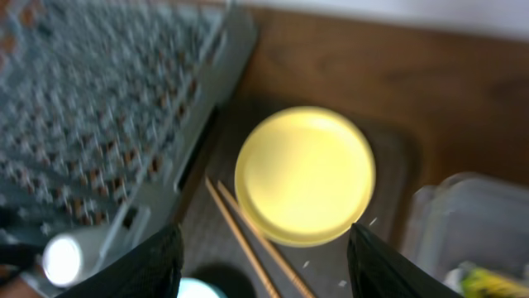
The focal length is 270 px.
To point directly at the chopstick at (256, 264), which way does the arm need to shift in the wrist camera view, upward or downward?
down
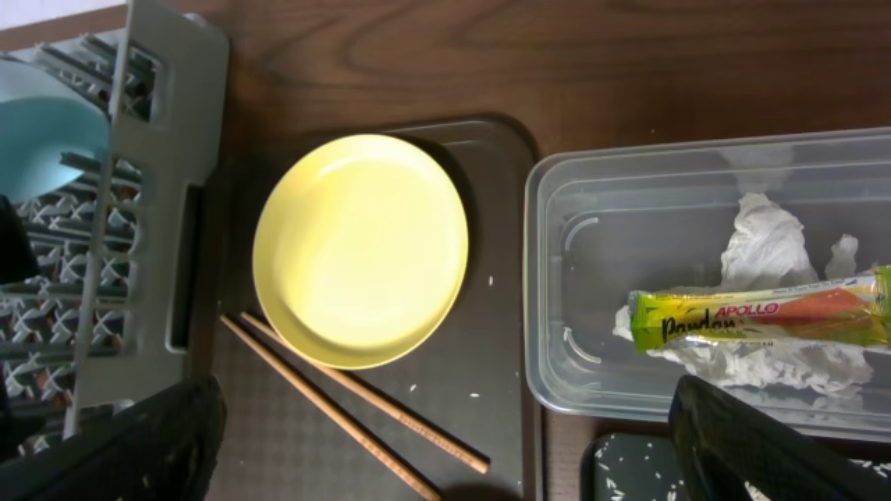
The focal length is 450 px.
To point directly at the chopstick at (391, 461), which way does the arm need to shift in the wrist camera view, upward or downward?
down
